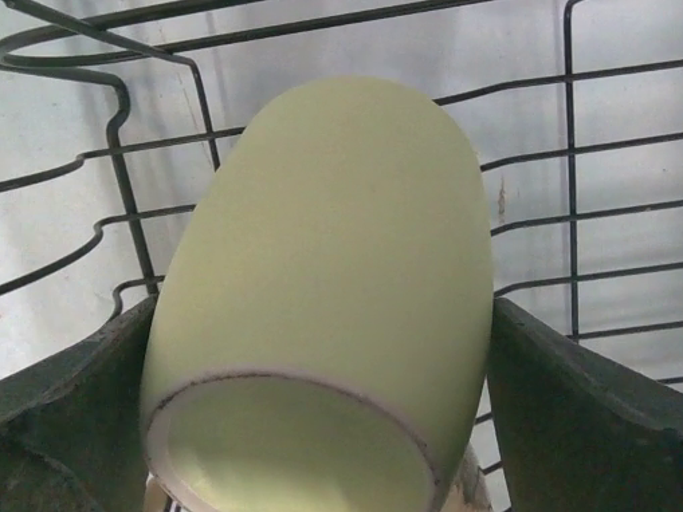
[INFO] pixel [357, 3] camera depth: 22.1 cm
[INFO] more remote of pixel [574, 182] and pixel [553, 428]: Pixel [574, 182]
[INFO] estimated depth of pixel [120, 271]: 25.4 cm
[INFO] pixel [357, 3] / pixel [350, 362] distance: 17.2 cm
[INFO] distance camera to pixel [350, 362]: 9.3 cm
[INFO] measured depth of pixel [195, 133]: 23.6 cm
[INFO] estimated depth of pixel [175, 414]: 10.0 cm
